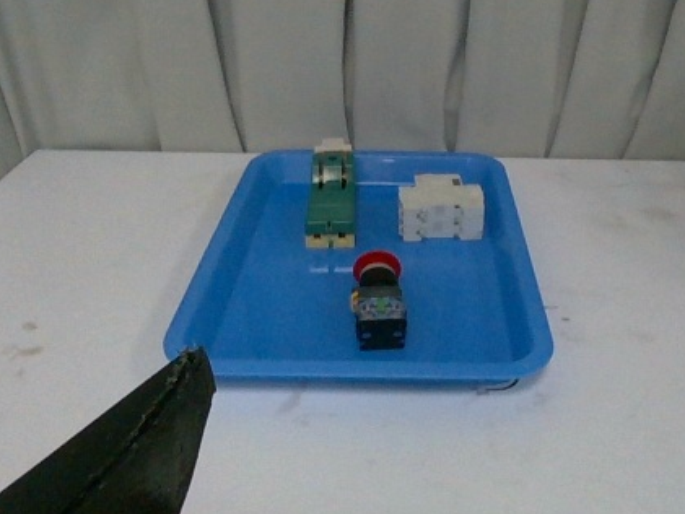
What forward distance along the gripper's axis separates the fingertips from the blue tray seen at (243, 311)?
(A) 332 mm (B) 649 mm
Answer:
(A)
How far must the fingertips go to be at the button seen at (381, 303)?
(A) 72 mm (B) 218 mm (C) 380 mm (D) 125 mm
Answer:
(C)
Is the blue tray seen at (243, 311) further left than the gripper is?
(A) No (B) Yes
Answer:
(B)
